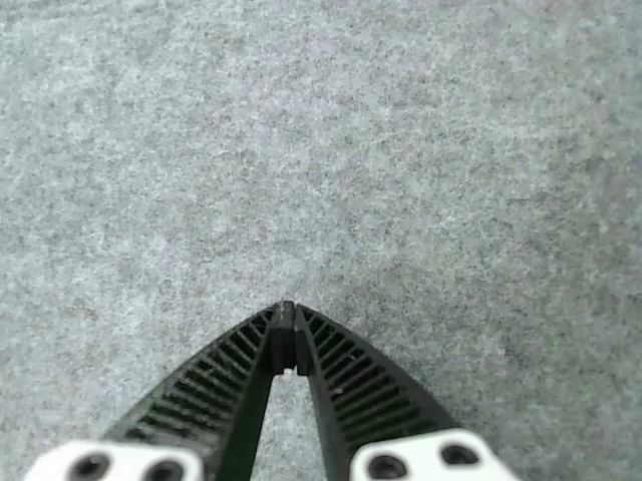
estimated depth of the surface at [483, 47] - 139 mm
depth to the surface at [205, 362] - 101 mm
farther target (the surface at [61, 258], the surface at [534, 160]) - the surface at [61, 258]
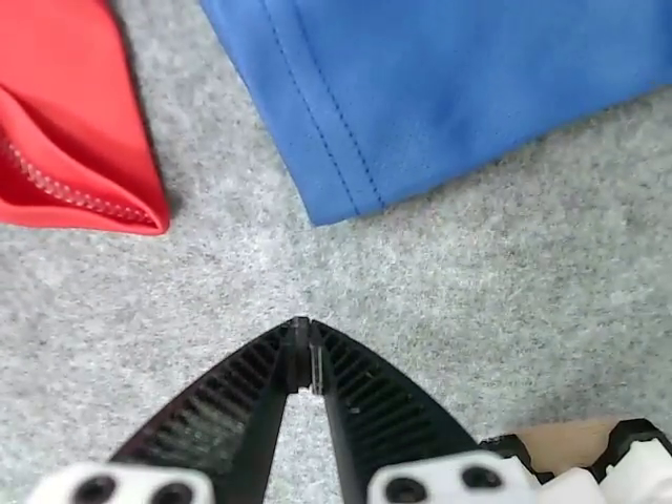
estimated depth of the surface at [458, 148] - 133 mm
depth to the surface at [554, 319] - 164 mm
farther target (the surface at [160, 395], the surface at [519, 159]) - the surface at [160, 395]
